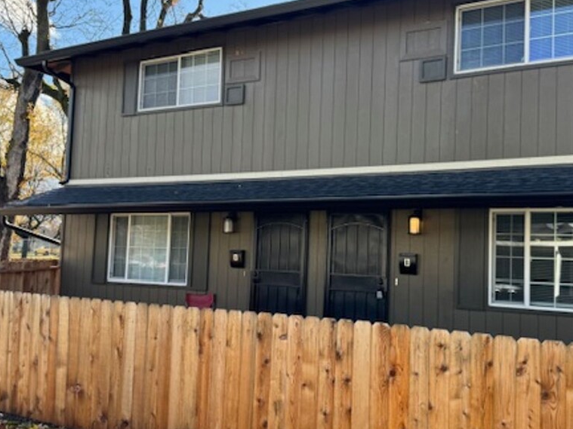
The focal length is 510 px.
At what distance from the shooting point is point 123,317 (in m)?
4.57

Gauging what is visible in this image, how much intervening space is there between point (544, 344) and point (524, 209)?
11.8ft

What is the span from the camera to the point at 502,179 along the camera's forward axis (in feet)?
19.3

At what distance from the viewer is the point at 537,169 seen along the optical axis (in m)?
6.00

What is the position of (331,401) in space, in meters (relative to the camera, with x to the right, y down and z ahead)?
(0.33, 1.33, 3.56)

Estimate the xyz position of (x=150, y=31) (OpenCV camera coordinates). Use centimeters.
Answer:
(-230, -314, 900)

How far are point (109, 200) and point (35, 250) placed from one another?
3873 cm

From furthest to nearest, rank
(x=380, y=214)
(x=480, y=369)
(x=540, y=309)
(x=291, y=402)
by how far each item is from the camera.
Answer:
(x=380, y=214)
(x=540, y=309)
(x=291, y=402)
(x=480, y=369)

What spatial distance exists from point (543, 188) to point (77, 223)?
8300mm

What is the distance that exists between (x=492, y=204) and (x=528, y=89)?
1.75m

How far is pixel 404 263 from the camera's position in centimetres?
682

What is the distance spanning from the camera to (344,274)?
735 centimetres

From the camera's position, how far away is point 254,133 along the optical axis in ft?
27.5

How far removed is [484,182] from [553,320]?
6.11ft

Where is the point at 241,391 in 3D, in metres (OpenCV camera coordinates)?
(-0.34, 1.36, 3.92)

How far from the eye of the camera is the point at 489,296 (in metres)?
6.23

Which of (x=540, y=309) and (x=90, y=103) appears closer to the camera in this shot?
(x=540, y=309)

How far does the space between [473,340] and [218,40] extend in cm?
725

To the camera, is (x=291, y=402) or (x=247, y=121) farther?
(x=247, y=121)

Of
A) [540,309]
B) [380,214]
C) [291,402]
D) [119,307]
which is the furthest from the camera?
[380,214]

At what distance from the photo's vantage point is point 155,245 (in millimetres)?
9194

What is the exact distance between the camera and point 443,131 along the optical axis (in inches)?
267

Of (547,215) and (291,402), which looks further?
(547,215)
